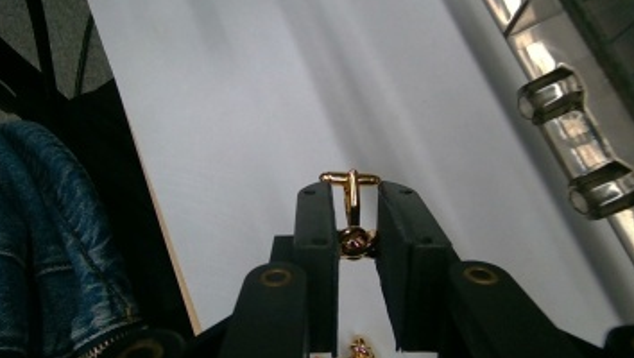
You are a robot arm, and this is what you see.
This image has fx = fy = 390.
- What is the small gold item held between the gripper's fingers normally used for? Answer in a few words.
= Fastening shirt cuffs
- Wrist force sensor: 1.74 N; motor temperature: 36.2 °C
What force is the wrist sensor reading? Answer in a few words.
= 1.74 N
- Which object lies further away from the lens, the gold cufflink near <351, 213> or pixel <197, 278>?
= pixel <197, 278>
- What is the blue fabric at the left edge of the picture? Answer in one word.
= Denim
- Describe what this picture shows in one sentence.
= A dark two-fingered gripper holds a small gold cufflink above a white surface, with another gold piece below it, blue denim on the left and a shiny metal object on the right.
- Checking: how far is pixel <326, 79> from my camera right now (mm)?
= 185
- Does the camera see the denim sleeve near <24, 258> from a shorter distance than pixel <128, 163>? Yes or no?
= yes
